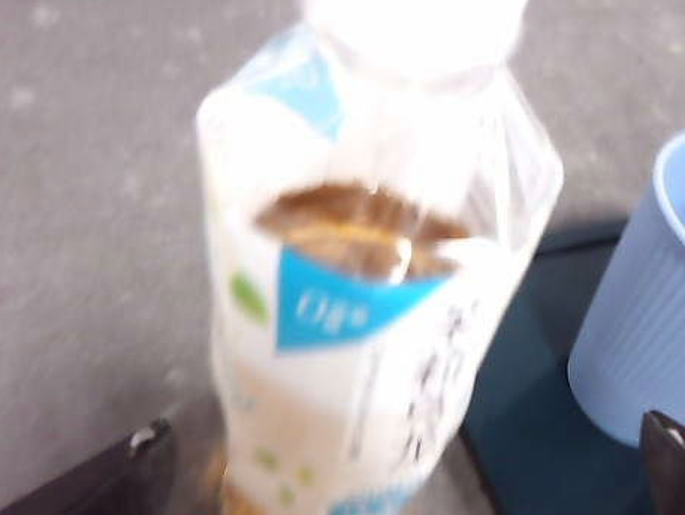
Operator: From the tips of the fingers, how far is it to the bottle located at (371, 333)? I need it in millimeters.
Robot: Approximately 26 millimeters.
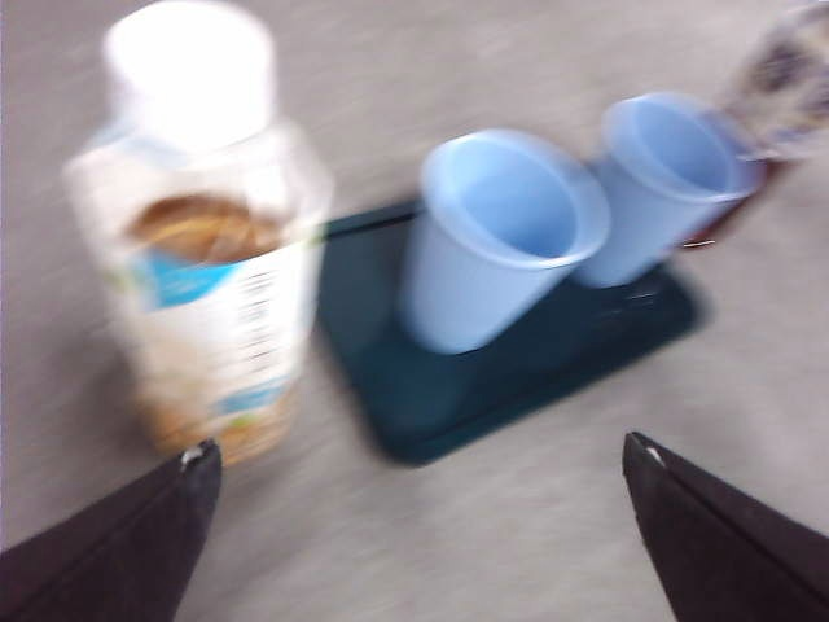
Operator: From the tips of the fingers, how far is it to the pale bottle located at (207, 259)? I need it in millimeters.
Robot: Approximately 77 millimeters.
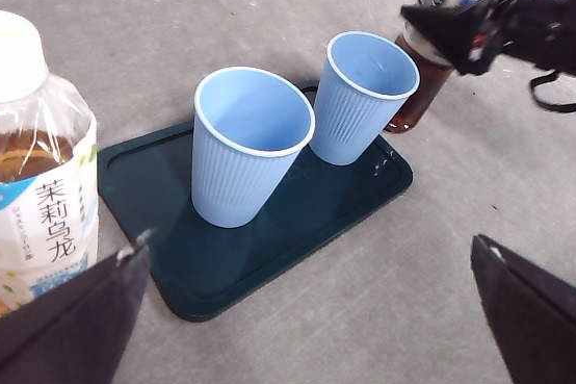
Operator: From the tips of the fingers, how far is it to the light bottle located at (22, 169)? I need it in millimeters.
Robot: Approximately 124 millimeters.
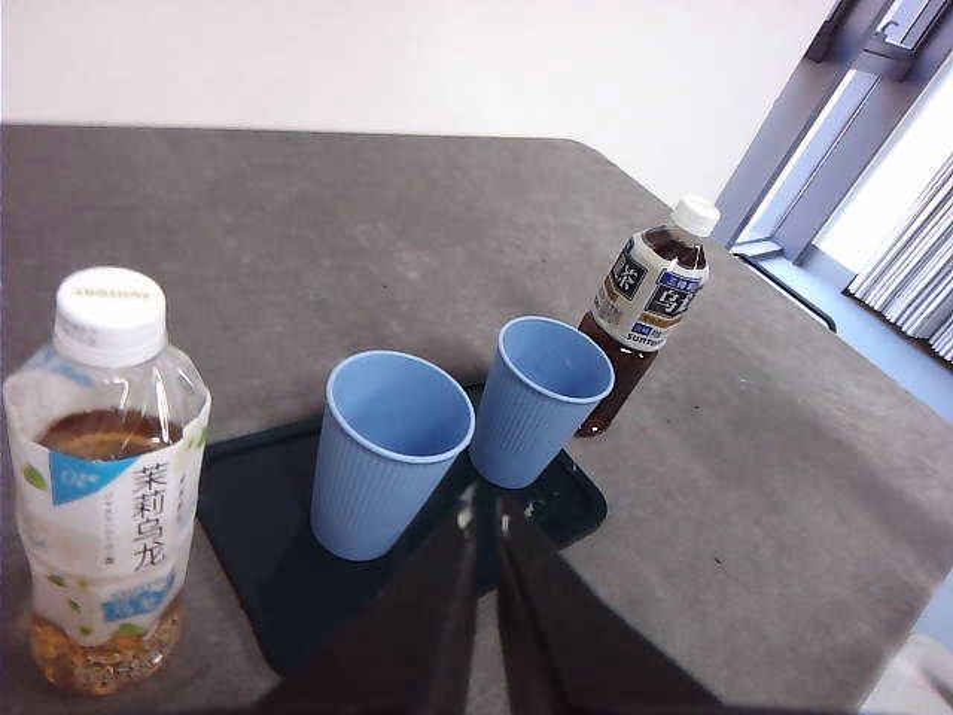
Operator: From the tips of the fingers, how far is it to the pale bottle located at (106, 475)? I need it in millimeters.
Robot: Approximately 158 millimeters.
